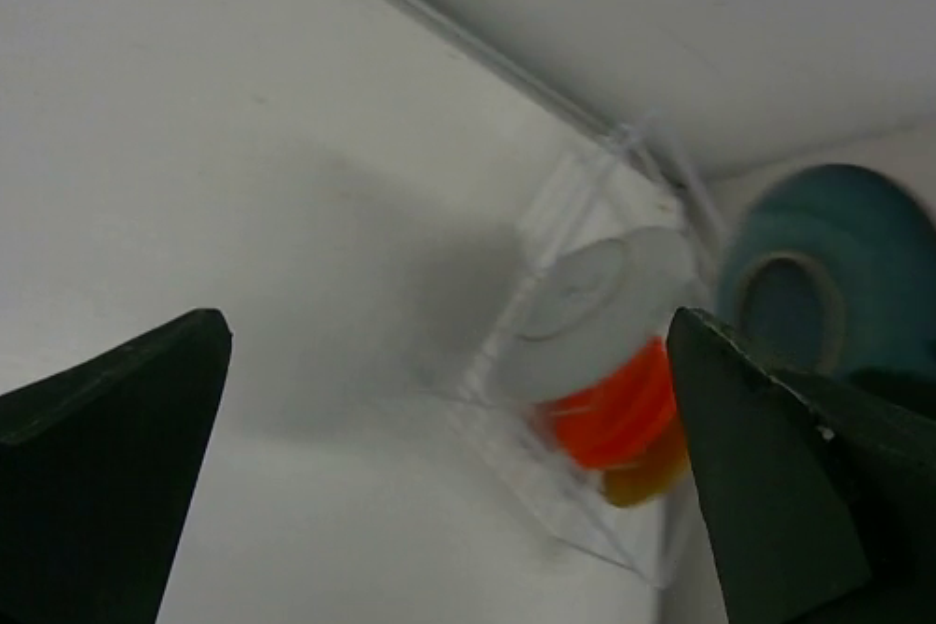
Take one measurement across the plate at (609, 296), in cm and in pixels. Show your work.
Actual size ≈ 20.5 cm
Opposite edges: (505, 393), (676, 231)
Size in pixels = √((676 − 505)² + (393 − 231)²) = 236 px
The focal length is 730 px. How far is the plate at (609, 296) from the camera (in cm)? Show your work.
Depth = focal length × actual size / size in pixels = 730 × 20.5 / 236 = 63.4 cm
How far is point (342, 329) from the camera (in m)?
0.620
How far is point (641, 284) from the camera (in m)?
0.596
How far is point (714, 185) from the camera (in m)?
1.077
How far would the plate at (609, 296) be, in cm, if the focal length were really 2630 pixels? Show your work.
Depth = focal length × actual size / size in pixels = 2630 × 20.5 / 236 = 228.5 cm
